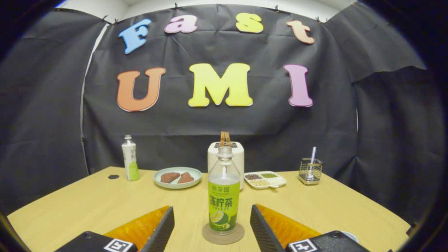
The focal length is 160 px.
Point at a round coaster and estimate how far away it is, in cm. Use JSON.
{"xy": [223, 235], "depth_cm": 28.9}
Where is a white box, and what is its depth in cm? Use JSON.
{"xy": [237, 157], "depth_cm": 50.3}
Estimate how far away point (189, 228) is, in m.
0.317
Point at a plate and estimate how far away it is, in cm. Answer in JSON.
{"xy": [177, 178], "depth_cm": 63.5}
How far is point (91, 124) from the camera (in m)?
0.748
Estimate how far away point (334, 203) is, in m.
0.349
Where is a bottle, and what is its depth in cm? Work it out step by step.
Location: (224, 192)
Edge pixels: (208, 189), (239, 189)
Apparent size = 239 - 208 = 31 px
Real size: about 5.7 cm
Distance from the camera = focal length * real size / apparent size = 160 * 5.7 / 31 = 29.4 cm
